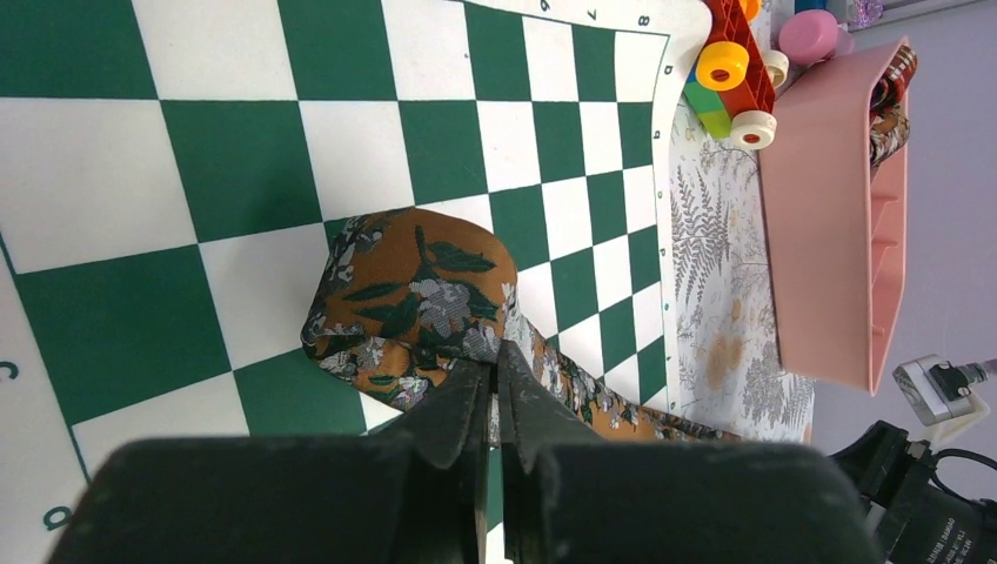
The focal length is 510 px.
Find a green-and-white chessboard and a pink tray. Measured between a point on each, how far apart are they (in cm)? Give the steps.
Green-and-white chessboard: pixel (219, 123), depth ≈ 13.7 cm
Pink tray: pixel (836, 210), depth ≈ 42.7 cm
Difference in the image plane ≈ 36.4 cm
Depth difference = 42.7 - 13.7 = 29.0 cm
Distance = √(difference in the image plane² + depth difference²) = √(36.4² + 29.0²) = 46.5 cm
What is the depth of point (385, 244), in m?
0.14
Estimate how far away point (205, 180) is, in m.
0.14
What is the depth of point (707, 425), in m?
0.40
